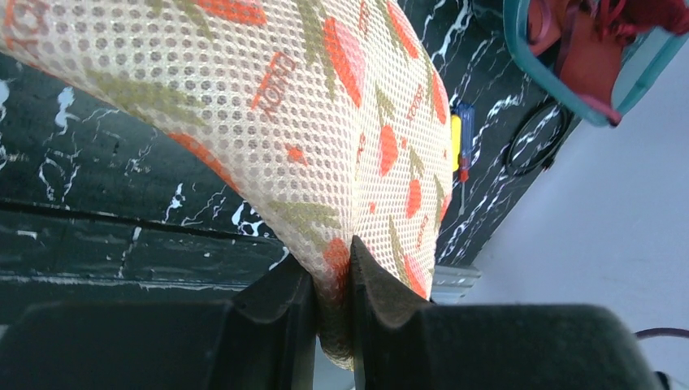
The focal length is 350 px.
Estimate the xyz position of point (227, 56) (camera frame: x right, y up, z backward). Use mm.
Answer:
(-27, 34, -84)

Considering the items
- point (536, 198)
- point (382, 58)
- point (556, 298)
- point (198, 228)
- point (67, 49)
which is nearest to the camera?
point (67, 49)

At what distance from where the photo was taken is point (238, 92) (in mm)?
85

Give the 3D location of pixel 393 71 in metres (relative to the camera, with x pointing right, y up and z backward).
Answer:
(0.025, 0.056, -0.156)

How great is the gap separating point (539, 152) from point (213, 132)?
65.1cm

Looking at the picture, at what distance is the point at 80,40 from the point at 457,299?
823mm

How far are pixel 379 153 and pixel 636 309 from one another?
64.5 cm

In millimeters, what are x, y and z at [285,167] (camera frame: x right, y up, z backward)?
(-14, 8, -91)

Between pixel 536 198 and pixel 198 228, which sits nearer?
pixel 198 228

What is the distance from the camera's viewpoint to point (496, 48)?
41.7cm

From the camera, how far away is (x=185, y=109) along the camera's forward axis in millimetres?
81

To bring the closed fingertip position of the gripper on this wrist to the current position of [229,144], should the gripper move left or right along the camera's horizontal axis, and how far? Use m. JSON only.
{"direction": "left", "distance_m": 0.024}

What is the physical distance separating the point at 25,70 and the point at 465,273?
73.5 cm

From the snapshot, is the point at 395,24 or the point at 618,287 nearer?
the point at 395,24

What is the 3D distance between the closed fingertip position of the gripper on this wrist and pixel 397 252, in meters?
0.04

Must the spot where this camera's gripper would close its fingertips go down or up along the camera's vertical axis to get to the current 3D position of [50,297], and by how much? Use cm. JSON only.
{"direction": "down", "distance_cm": 7.2}

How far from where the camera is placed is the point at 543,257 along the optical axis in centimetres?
67.2

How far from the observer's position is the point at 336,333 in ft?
0.37

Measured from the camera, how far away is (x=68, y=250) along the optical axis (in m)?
0.30

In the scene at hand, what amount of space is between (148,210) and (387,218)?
243 millimetres

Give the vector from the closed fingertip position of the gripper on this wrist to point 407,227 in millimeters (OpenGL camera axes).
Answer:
(39, 2, -38)

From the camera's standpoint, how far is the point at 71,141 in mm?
255

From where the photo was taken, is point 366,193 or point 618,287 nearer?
point 366,193

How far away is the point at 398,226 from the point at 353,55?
89 mm

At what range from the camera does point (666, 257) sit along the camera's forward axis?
542 millimetres

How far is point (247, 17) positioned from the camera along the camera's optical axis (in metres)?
0.09

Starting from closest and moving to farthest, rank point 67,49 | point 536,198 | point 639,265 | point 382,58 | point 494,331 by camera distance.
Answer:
point 494,331, point 67,49, point 382,58, point 639,265, point 536,198
